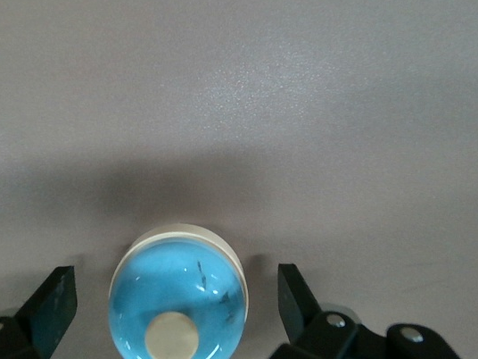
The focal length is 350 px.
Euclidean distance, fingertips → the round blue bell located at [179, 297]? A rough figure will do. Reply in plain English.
It measures 0.03 meters.

